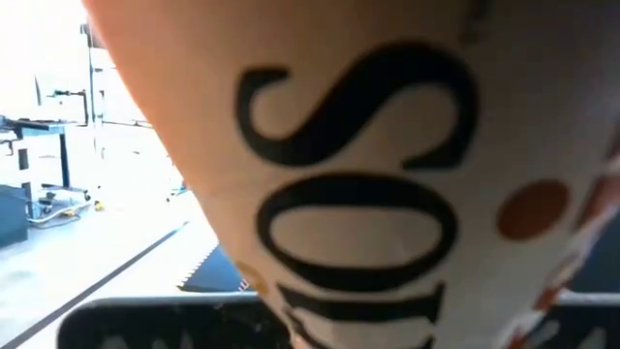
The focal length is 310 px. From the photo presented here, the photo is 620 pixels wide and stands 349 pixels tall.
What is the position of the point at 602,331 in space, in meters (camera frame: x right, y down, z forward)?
(0.033, 0.018, 0.036)

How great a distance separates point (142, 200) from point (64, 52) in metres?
1.906

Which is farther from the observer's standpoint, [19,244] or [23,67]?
[23,67]

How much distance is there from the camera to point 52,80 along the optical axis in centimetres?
327.8

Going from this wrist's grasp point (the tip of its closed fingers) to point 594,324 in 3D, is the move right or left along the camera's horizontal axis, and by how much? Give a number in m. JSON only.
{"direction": "right", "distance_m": 0.022}

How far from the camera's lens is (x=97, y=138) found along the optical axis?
4060 millimetres

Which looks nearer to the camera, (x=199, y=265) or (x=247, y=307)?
(x=247, y=307)

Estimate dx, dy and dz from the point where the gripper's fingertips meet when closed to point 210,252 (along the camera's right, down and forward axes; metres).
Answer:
(-0.976, 0.687, 2.841)

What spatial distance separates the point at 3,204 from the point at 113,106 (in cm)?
236.2

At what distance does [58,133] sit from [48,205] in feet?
2.603

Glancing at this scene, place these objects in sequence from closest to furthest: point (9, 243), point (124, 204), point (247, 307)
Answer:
point (247, 307) → point (9, 243) → point (124, 204)

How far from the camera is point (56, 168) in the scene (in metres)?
3.647

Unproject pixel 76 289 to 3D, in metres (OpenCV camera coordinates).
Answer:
(-1.680, 0.791, 2.197)

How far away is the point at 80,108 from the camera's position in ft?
11.818

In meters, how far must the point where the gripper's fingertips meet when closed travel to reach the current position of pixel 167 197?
4.676

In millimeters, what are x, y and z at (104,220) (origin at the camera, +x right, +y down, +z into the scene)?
(-2264, 465, 3368)

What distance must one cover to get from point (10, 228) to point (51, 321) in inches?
53.35

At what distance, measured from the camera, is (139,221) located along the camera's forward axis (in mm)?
3442

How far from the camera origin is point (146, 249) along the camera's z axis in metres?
2.861

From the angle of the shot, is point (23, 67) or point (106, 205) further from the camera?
point (106, 205)

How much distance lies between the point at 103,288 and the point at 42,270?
0.577 meters

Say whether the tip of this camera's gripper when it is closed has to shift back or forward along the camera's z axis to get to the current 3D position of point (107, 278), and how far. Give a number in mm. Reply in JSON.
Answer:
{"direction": "forward", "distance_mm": 2252}

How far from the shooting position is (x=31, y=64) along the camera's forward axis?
315.7cm

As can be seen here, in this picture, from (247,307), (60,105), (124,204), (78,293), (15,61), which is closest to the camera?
(247,307)

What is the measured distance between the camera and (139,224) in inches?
133.31

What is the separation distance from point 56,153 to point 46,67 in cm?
96.5

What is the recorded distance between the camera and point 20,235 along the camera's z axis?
2.771 m
